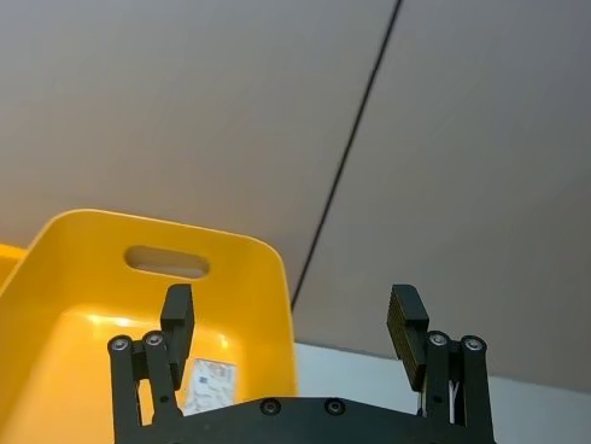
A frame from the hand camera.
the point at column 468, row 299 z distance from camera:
19.0 inches.
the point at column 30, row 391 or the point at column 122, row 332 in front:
The point at column 30, row 391.
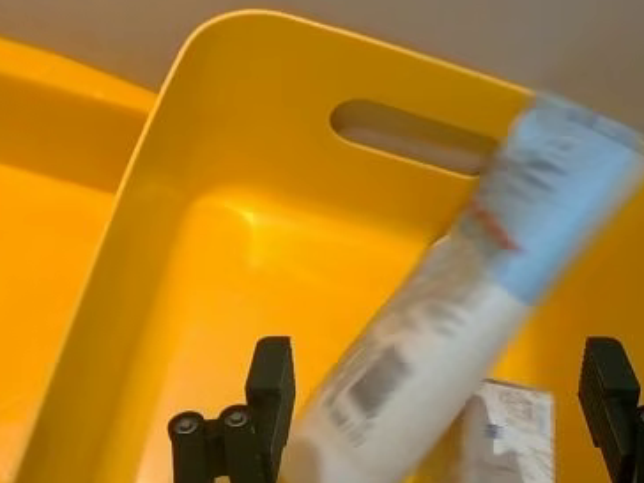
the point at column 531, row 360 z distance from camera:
13.4 inches.
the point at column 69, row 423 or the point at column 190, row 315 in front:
The point at column 69, row 423.
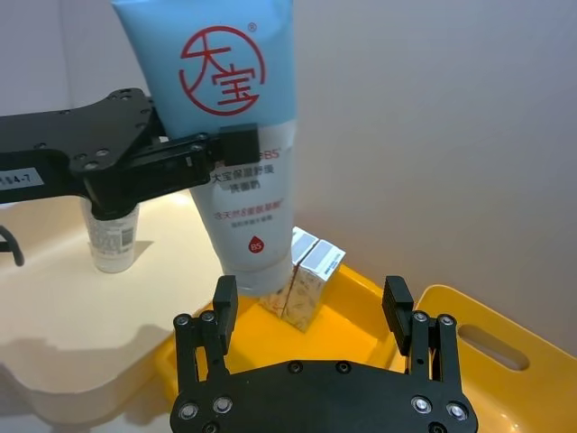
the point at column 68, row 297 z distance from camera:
16.2 inches.
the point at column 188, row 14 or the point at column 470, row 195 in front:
The point at column 188, row 14.
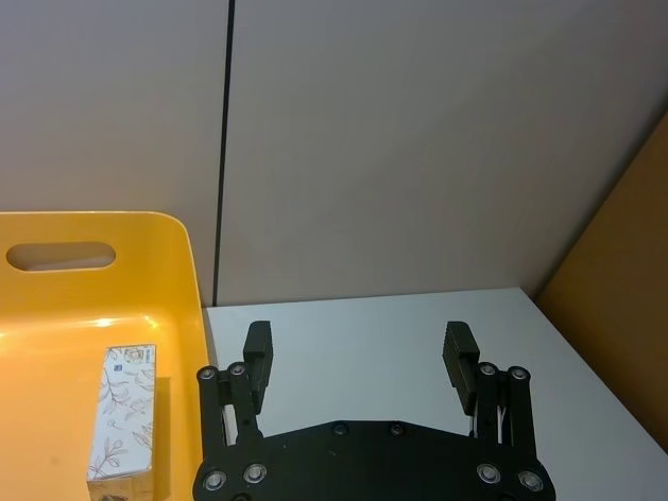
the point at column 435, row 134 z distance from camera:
15.2 inches.
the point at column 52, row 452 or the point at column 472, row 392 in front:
The point at column 472, row 392.
